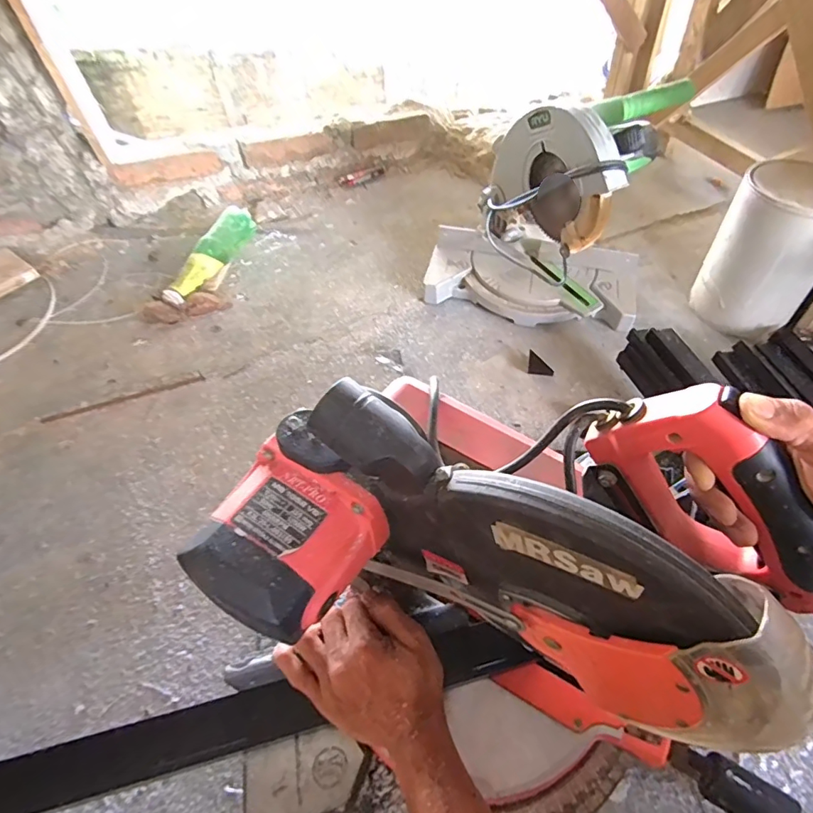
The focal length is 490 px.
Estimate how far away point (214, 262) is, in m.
0.849
